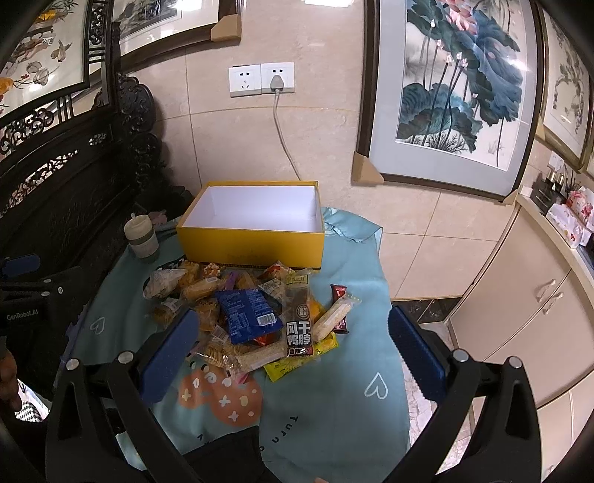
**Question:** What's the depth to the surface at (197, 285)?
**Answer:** Close to 0.403 meters.

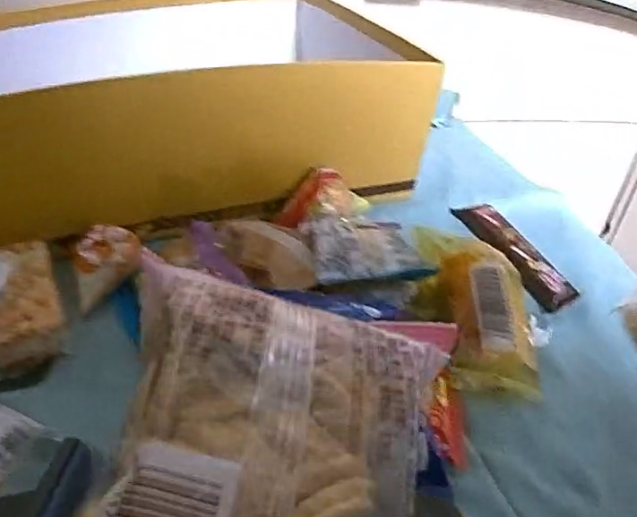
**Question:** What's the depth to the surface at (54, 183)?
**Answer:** Close to 0.299 meters.

